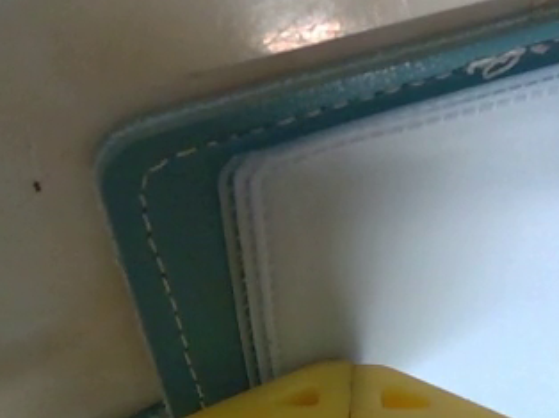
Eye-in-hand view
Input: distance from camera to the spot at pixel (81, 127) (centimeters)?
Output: 6.5 centimeters.
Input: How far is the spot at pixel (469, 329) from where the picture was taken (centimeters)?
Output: 10.0 centimeters.
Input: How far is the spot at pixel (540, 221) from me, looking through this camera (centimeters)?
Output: 9.2 centimeters.
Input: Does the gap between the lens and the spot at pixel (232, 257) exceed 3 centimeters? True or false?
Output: True.
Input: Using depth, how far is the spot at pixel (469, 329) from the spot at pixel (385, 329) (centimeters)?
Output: 1.5 centimeters.
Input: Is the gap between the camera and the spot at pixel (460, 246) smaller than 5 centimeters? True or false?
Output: False.
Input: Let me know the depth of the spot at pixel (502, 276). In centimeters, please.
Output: 9.6 centimeters.
